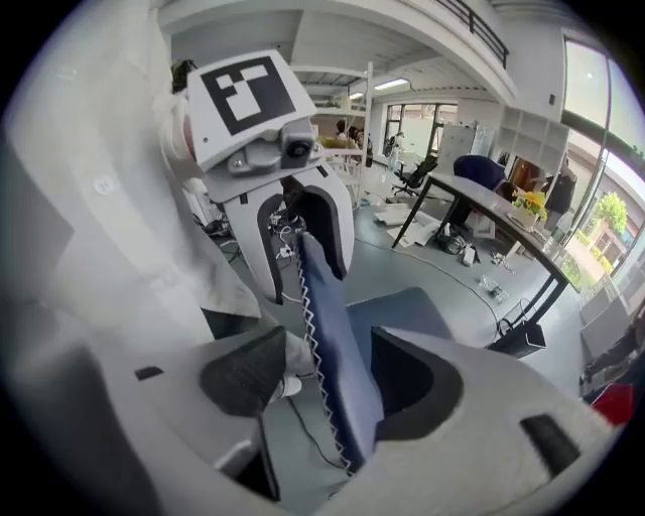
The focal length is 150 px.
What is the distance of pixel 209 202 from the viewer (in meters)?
1.653

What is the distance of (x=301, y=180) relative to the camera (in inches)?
5.20

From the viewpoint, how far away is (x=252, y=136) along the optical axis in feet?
0.324

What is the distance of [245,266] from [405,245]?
1.606 metres

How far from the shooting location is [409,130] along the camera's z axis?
4157mm

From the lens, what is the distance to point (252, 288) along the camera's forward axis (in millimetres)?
1143

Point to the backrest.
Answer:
[338, 343]

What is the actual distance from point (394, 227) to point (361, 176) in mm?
786

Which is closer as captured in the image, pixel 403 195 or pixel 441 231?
pixel 441 231

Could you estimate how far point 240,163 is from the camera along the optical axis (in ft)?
0.357

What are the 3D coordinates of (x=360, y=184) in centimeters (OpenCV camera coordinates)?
(48.7, -91.6, 190.5)

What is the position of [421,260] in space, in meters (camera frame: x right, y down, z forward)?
(0.951, 0.071, 1.328)

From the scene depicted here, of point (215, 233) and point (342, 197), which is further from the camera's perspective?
point (215, 233)

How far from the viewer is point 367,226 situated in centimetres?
176.8

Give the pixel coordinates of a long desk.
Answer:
[493, 207]

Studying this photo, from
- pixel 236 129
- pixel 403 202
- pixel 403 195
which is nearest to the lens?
pixel 236 129

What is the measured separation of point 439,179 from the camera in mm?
849

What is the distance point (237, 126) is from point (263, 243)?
104 mm

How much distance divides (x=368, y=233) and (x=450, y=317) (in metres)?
1.142
